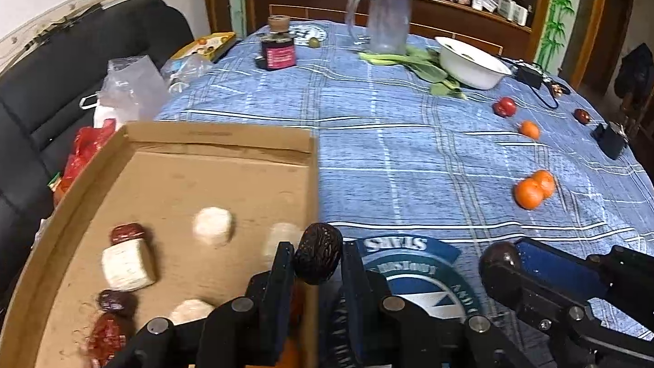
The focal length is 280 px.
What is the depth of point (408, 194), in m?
0.25
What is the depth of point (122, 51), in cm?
80.9
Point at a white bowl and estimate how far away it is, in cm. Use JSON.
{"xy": [472, 67], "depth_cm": 38.3}
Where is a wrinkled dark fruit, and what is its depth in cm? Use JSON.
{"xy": [318, 261], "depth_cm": 11.5}
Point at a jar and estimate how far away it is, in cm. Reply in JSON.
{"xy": [279, 48], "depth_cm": 41.1}
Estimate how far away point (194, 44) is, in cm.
108.2
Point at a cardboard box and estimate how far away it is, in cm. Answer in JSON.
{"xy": [218, 136], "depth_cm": 25.5}
